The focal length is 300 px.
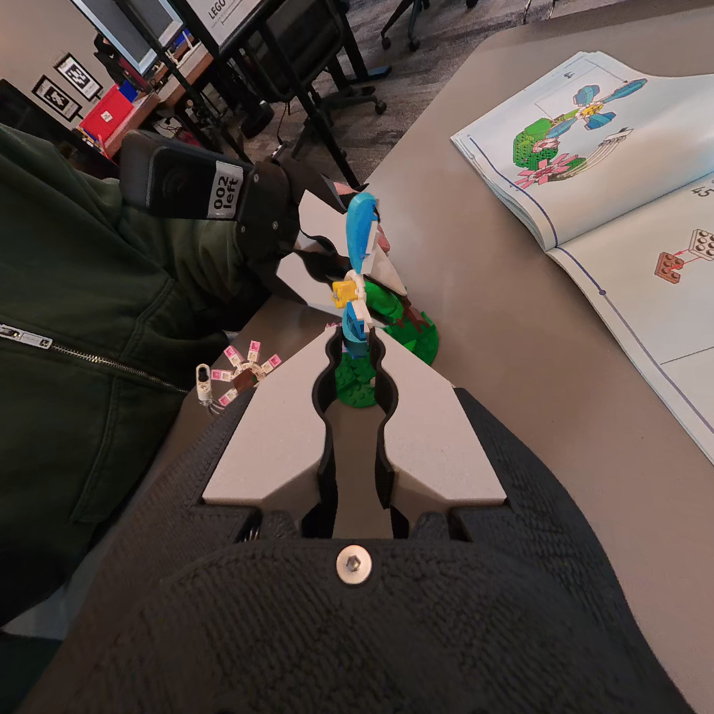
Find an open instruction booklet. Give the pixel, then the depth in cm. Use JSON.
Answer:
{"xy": [579, 200], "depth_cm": 19.7}

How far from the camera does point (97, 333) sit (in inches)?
11.80

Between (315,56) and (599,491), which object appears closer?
(599,491)

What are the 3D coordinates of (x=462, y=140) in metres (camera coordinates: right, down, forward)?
(0.107, -0.218, 0.302)

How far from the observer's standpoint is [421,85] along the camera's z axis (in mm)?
1778

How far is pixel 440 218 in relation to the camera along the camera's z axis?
0.278 meters

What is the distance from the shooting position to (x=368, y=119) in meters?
1.915

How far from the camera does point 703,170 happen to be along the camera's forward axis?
7.00 inches

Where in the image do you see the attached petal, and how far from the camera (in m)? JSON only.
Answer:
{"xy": [361, 232], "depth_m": 0.149}

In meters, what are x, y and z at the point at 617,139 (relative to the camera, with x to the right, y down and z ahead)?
(0.174, -0.145, 0.200)

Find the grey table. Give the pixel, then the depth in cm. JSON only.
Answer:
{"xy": [483, 347], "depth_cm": 20.6}

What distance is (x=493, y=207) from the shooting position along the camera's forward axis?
0.253 m

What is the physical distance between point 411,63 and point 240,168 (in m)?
2.525

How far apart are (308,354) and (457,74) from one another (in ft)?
1.462

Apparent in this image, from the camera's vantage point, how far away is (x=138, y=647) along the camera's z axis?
0.042 metres

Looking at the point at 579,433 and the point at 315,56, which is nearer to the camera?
the point at 579,433

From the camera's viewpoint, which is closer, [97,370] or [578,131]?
[578,131]

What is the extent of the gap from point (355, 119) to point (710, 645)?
2.549m

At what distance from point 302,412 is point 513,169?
0.281m

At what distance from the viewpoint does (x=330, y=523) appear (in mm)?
206
